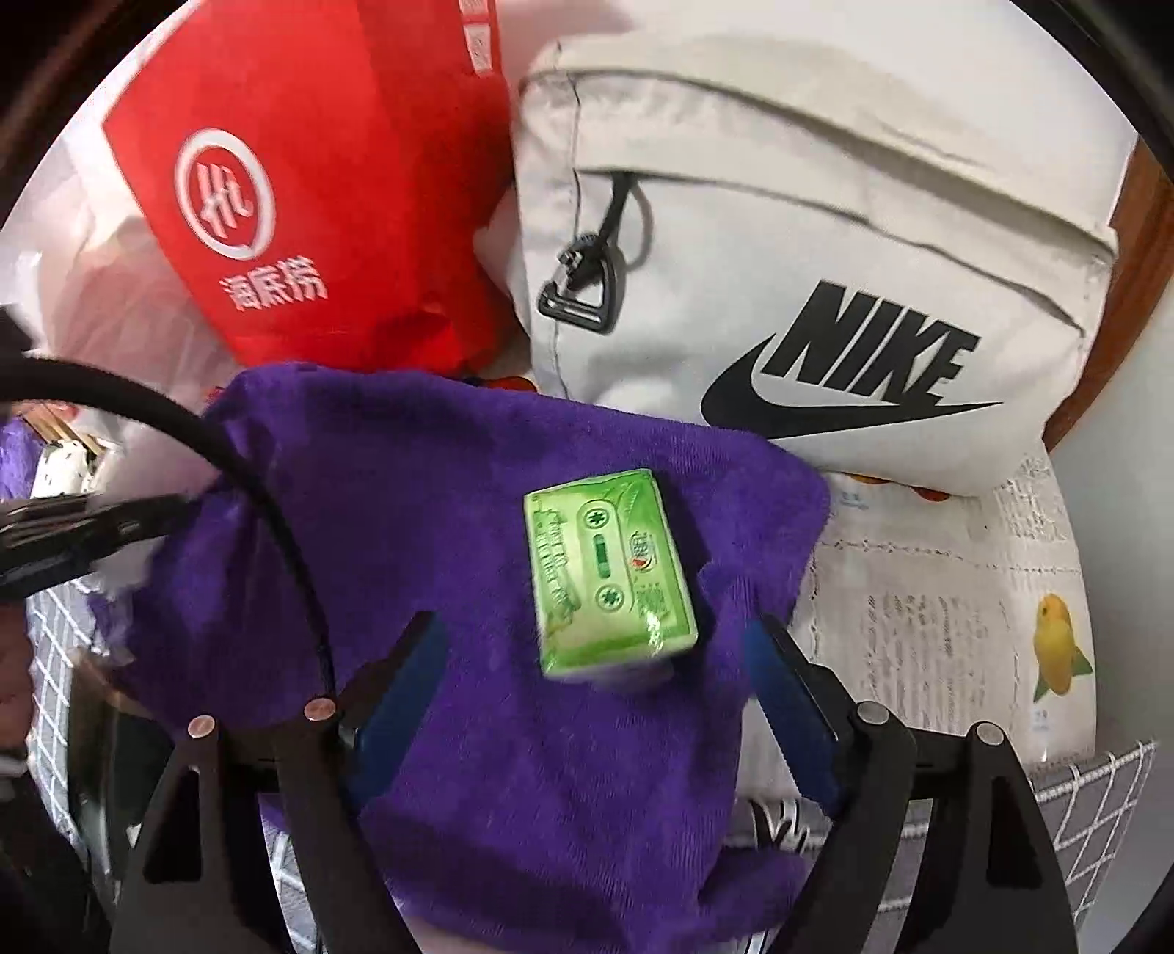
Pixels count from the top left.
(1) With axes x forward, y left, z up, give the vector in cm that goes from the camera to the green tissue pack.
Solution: [15.2, -0.6, -3.6]
